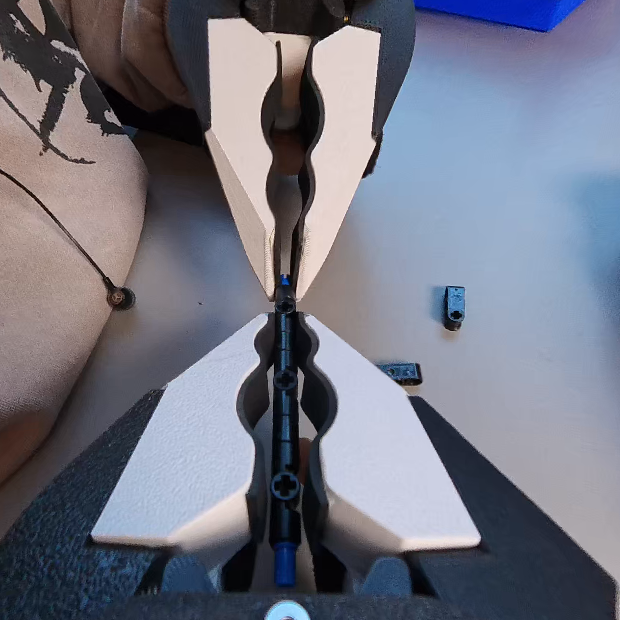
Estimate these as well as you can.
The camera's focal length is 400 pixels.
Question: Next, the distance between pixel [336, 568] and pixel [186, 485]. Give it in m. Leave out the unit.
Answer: 0.097

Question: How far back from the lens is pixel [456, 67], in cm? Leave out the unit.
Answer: 33.3

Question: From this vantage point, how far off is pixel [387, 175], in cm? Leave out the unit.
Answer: 26.5

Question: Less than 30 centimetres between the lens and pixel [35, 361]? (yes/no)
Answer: yes

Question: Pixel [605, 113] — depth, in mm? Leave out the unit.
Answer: 277

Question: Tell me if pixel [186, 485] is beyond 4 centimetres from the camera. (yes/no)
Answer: yes

